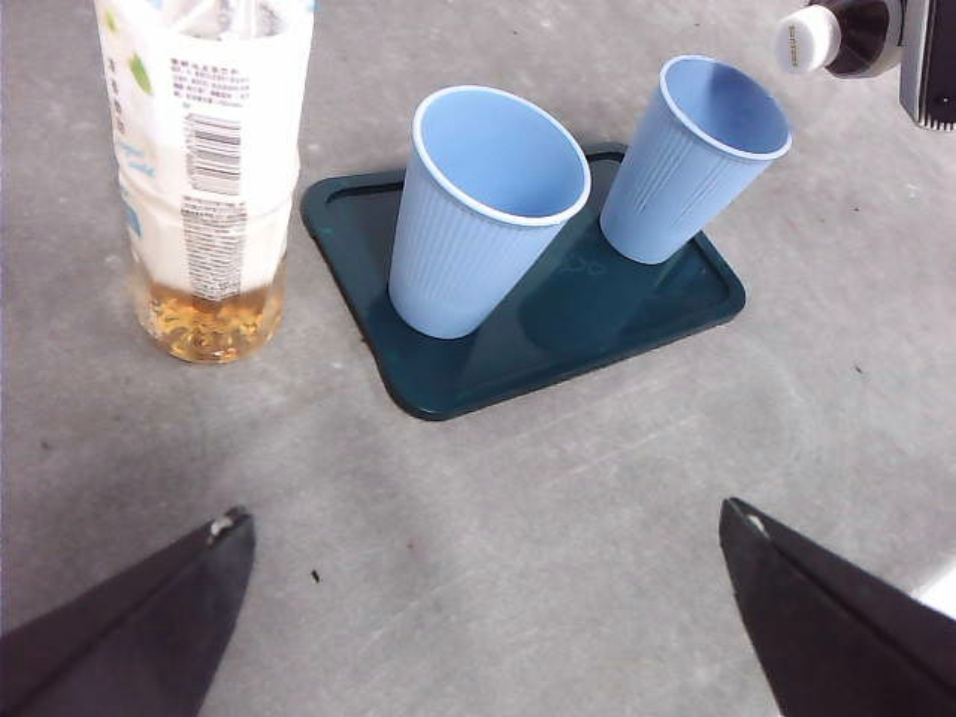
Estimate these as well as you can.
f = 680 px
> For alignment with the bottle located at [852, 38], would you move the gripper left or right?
Right
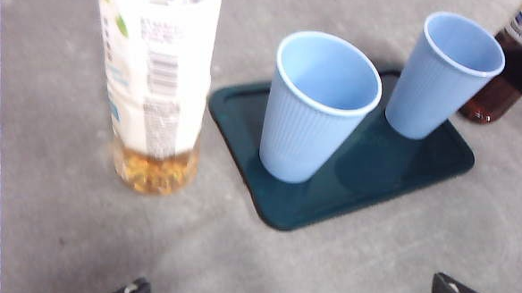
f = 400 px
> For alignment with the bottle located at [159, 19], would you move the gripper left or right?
Left
